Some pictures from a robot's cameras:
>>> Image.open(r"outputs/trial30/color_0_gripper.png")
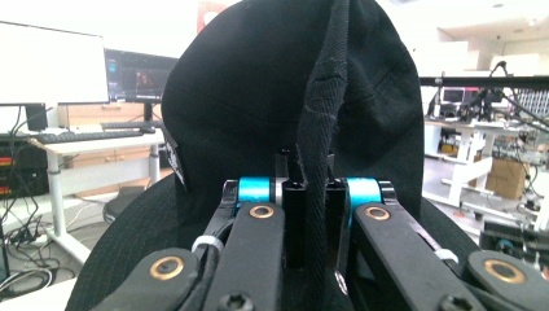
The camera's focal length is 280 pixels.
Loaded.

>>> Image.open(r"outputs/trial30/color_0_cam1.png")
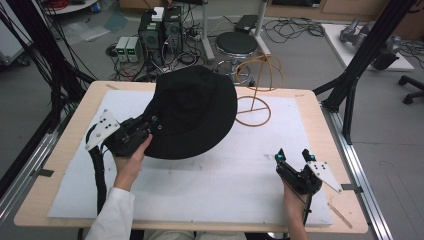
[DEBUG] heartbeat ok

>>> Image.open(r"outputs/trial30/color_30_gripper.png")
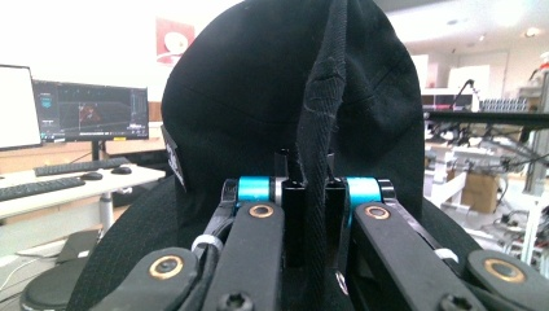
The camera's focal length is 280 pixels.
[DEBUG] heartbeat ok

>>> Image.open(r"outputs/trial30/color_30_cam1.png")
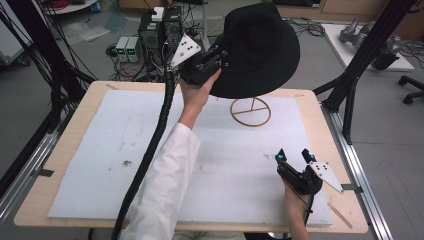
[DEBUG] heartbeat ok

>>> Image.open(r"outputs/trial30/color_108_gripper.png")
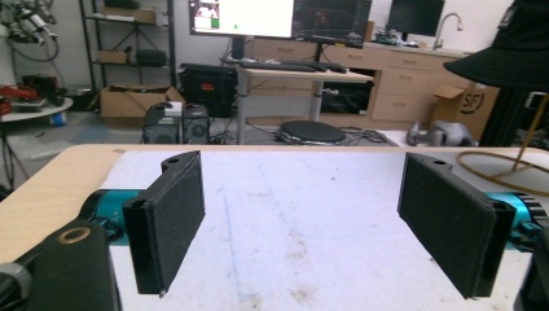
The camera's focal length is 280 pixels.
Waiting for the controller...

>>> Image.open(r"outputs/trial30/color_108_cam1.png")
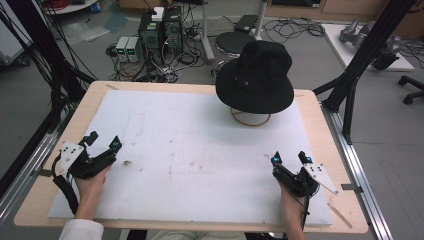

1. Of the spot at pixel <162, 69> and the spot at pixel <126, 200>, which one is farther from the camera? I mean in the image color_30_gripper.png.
the spot at pixel <162, 69>
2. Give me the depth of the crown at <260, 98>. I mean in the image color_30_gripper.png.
0.13 m
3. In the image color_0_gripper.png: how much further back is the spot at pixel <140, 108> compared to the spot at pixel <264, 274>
2.35 m
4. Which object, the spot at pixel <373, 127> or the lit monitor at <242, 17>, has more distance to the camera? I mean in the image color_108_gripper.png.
the spot at pixel <373, 127>
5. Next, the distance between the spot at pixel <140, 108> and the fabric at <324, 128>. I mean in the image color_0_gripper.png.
2.63 m
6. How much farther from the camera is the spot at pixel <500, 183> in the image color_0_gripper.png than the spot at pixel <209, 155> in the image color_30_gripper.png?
2.72 m
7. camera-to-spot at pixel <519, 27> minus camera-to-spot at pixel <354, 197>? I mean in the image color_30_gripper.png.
4.13 m
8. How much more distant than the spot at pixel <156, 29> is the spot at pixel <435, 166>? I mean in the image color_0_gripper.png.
1.13 m
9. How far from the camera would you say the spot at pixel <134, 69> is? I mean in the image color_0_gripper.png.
1.72 m
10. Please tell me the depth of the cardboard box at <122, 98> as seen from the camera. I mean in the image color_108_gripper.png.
2.21 m
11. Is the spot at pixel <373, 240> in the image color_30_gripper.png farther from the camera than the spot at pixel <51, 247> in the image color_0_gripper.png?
no
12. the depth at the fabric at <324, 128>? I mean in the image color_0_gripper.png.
0.08 m
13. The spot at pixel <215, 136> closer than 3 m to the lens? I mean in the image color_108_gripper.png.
yes
